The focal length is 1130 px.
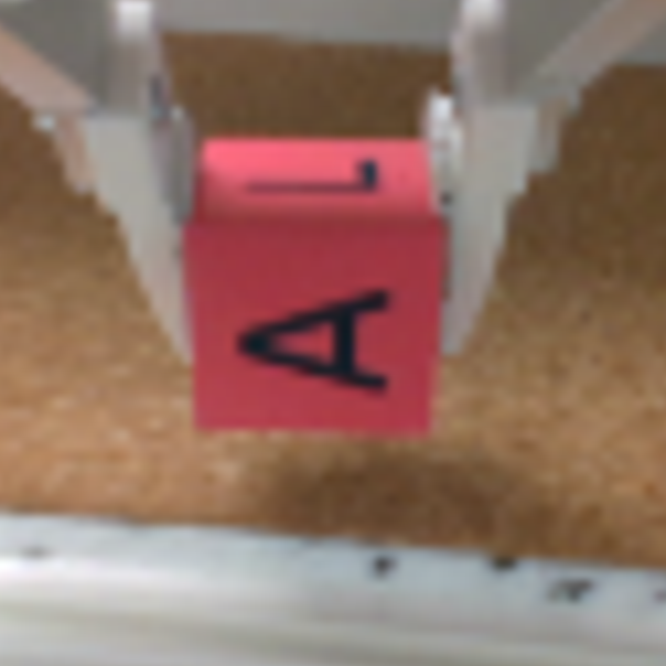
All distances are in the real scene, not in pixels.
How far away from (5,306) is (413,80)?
20.8 centimetres

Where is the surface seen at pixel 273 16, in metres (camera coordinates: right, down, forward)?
(-0.024, -0.129, 0.458)

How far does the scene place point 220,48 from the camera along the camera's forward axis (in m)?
0.441

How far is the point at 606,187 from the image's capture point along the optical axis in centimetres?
33.7

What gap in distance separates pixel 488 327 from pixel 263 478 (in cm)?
7.6

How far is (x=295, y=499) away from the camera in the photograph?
0.682 feet

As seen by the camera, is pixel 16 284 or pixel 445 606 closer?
pixel 445 606

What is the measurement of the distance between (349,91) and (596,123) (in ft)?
0.288

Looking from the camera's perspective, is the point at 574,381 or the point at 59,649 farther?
the point at 574,381

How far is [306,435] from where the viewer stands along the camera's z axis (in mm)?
224

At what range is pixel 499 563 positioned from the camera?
20.0cm

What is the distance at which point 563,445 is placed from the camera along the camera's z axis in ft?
0.737

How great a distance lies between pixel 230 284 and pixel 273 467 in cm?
5.1

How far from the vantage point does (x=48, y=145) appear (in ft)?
1.145

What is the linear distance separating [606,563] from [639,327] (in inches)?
3.26

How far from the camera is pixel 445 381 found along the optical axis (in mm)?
243

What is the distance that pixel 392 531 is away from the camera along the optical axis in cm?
20.2

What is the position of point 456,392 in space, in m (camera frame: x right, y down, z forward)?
(0.026, 0.013, 0.239)

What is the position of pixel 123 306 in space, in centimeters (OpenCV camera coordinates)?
(-4.9, -0.6, 26.5)

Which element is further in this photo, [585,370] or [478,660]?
[585,370]

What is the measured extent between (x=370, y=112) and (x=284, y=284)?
8.73 inches
